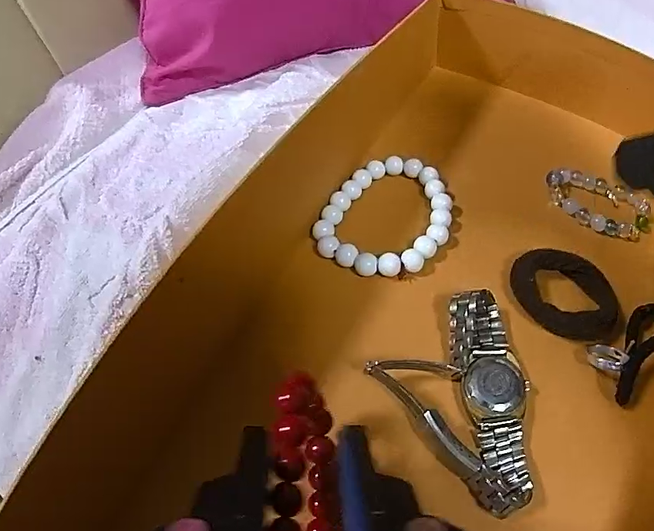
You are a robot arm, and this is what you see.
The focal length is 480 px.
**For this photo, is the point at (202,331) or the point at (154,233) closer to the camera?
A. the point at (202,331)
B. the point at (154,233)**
A

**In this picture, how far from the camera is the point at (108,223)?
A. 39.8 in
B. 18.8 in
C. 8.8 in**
C

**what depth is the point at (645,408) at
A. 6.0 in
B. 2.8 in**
A

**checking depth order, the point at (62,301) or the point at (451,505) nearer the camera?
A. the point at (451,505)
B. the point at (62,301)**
A

